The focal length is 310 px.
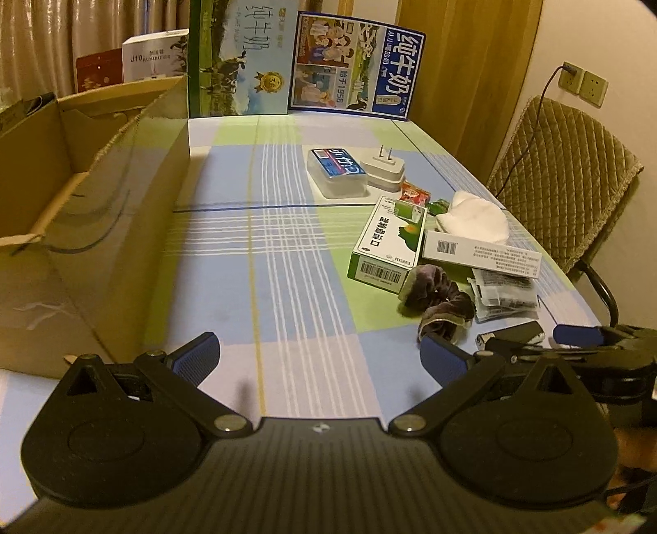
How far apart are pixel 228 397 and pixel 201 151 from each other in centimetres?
38.2

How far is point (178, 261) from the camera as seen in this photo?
10.34 inches

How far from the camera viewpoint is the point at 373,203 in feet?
1.224

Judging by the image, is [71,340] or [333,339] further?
[333,339]

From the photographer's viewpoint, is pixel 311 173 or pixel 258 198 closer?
pixel 258 198

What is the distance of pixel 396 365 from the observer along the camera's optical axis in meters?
0.212

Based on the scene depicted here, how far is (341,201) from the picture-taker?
367 millimetres

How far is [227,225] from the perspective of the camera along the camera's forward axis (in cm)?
31.0

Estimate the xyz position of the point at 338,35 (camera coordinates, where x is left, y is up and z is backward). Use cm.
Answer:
(-3.8, 46.3, -50.7)

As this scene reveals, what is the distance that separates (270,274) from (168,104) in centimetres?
20.0

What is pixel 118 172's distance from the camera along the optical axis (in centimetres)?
15.5

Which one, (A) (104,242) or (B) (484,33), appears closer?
(A) (104,242)

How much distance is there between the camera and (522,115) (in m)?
0.711

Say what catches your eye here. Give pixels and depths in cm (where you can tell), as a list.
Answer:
- open cardboard box (82, 173)
- green-white medicine box (388, 242): 27.0 cm
- wall socket (586, 84)
- charger plug (382, 166): 39.0 cm
- clear case (337, 171)
- checked tablecloth (255, 263): 27.5 cm

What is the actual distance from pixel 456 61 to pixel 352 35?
358 mm

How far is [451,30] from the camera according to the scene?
58.8 cm

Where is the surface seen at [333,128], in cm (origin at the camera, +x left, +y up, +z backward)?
(-2.4, 25.4, -55.3)

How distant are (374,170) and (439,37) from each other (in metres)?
0.564
